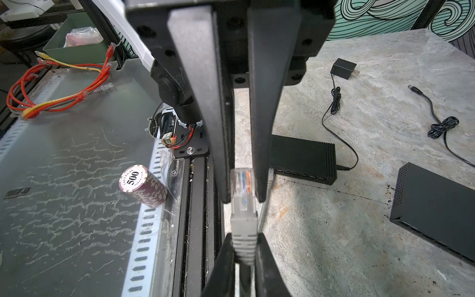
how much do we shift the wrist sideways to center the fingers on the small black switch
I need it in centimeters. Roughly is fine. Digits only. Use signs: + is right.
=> +11
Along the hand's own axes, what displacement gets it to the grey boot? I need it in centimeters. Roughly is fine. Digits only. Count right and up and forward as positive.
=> (+0, +2, -1)
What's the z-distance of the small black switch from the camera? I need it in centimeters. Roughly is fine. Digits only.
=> 30
